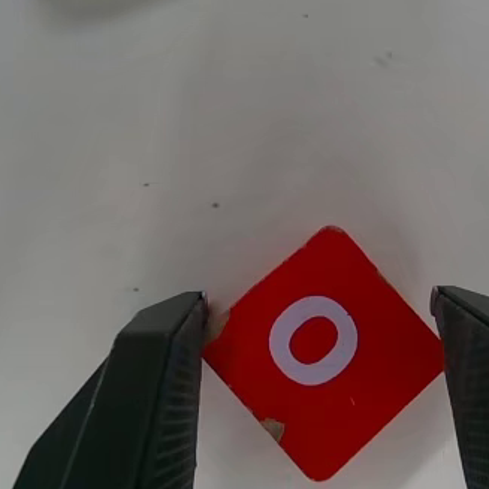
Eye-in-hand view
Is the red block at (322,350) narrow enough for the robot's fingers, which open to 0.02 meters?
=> No
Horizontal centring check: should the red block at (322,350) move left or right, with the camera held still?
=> left
